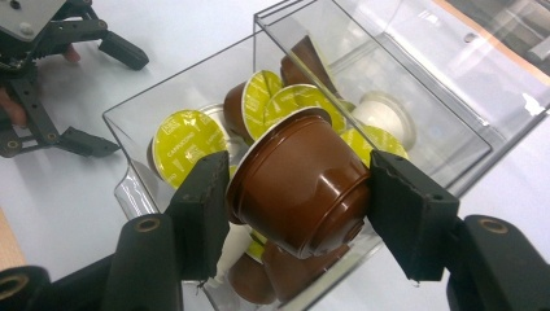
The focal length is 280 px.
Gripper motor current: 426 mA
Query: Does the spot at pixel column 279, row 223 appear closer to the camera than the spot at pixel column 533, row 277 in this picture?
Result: No
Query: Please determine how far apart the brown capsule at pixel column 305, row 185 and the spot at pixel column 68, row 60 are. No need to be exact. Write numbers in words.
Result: Two hundred eighty-eight millimetres
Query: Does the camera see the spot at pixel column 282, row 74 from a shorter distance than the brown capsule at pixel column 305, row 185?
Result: No
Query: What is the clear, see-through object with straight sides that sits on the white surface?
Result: It is a transparent plastic box.
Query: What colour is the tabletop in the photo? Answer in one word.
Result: White
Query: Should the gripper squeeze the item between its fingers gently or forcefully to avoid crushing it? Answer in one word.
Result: Gently
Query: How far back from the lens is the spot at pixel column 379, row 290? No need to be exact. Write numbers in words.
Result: Two hundred nineteen millimetres
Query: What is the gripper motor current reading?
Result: The gripper motor current is 426 mA.
